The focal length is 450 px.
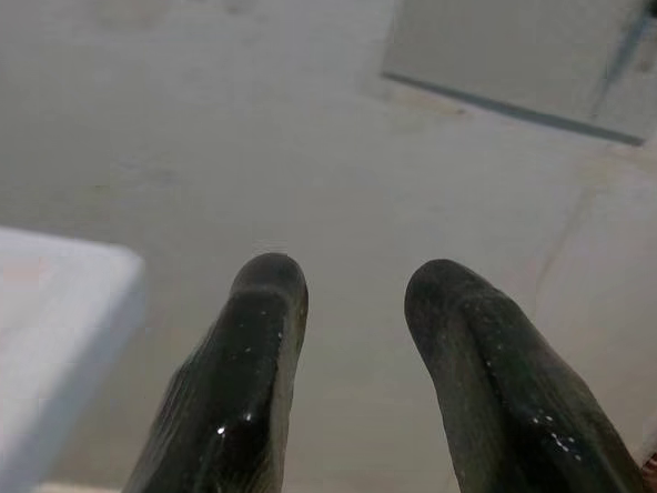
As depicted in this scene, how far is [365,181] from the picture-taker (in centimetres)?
53.3

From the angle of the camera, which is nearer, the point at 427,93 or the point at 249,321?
the point at 249,321

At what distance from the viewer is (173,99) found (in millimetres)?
481

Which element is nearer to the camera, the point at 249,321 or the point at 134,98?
the point at 249,321

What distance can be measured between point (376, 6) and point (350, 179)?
0.179m

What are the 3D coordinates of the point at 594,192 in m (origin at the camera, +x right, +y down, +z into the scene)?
(0.316, -0.064, 0.555)

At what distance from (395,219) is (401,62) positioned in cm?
17.6

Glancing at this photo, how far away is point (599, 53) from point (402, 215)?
265 mm

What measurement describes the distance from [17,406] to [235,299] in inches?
8.27

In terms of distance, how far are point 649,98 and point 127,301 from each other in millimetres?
558

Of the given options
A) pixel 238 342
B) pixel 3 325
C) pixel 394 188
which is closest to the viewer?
pixel 238 342

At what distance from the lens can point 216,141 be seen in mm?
504

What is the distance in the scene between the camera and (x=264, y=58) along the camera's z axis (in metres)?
0.468

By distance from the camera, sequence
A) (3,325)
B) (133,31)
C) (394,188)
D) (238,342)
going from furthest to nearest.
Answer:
(394,188) → (133,31) → (3,325) → (238,342)

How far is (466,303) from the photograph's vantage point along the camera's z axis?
0.253 ft

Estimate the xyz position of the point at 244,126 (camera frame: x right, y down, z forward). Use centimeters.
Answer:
(-9.0, -13.0, 49.8)

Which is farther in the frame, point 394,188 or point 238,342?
point 394,188

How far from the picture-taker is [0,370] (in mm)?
239

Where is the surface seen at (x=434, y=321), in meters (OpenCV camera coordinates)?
(0.020, 0.014, 0.089)

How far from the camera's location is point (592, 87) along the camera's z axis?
497mm

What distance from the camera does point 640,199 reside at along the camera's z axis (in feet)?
1.846

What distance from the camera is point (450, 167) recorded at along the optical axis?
1.742ft

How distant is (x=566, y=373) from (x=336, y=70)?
46.0 cm
